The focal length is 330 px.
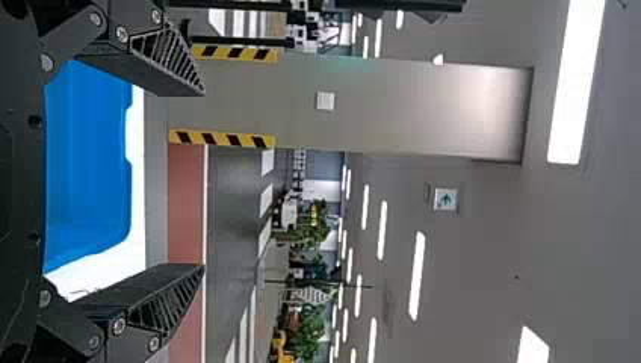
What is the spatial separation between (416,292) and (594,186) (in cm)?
329.2

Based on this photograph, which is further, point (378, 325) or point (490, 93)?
point (378, 325)

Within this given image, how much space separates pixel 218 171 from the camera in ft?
12.76

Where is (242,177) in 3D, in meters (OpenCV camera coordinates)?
(-1.250, -0.040, 5.239)

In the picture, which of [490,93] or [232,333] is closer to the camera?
[490,93]

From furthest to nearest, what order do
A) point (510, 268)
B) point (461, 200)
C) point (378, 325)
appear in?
point (378, 325) → point (461, 200) → point (510, 268)

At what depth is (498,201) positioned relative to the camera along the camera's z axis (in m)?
2.80

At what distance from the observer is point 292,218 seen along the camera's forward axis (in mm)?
9717

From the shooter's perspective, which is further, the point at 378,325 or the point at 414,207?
the point at 378,325

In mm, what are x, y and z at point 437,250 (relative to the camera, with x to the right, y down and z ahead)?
(1462, 879, 4087)

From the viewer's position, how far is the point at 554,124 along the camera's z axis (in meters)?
2.13

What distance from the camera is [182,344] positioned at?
294.8 cm

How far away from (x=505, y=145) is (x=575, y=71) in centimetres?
65.1

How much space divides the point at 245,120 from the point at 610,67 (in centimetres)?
224.7

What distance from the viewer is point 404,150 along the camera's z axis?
2462mm

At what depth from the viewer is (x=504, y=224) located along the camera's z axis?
2683 mm

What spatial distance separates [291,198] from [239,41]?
7.74 meters

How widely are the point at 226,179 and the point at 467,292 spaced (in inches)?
121.11

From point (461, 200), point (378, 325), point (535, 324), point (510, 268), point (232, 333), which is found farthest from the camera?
point (378, 325)

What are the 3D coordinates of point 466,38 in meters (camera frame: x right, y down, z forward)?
(1.591, -1.551, 3.552)

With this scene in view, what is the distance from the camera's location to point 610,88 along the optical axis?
177.3 centimetres

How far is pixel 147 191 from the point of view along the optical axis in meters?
2.19

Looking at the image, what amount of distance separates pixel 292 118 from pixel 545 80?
181.1cm
